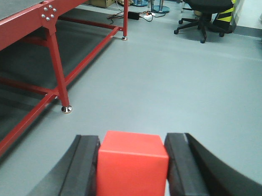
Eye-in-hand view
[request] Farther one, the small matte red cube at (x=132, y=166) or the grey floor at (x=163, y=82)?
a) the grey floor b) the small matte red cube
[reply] a) the grey floor
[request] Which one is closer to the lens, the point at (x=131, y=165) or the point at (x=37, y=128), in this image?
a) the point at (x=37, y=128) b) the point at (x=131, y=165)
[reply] b) the point at (x=131, y=165)
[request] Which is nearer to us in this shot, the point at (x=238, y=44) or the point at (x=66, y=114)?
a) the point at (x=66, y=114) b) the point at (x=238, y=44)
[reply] a) the point at (x=66, y=114)
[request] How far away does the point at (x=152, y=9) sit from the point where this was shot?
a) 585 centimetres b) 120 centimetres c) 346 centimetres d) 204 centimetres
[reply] c) 346 centimetres
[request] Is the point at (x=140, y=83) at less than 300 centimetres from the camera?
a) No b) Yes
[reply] b) Yes
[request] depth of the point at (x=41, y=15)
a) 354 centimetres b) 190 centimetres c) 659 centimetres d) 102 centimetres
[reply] d) 102 centimetres
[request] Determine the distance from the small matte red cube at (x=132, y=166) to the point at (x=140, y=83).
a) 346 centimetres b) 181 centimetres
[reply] b) 181 centimetres
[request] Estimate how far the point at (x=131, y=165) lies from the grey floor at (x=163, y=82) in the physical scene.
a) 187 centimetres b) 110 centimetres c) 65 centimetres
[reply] a) 187 centimetres
